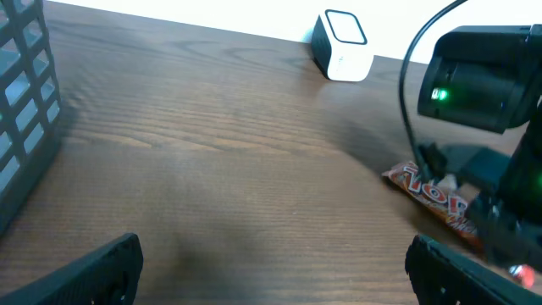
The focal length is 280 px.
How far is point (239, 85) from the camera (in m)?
0.427
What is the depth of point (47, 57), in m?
0.216
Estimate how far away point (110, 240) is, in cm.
22.2
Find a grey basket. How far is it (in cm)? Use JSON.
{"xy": [29, 83], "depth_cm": 19.4}
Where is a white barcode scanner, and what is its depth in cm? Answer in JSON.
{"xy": [340, 43], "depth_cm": 46.6}
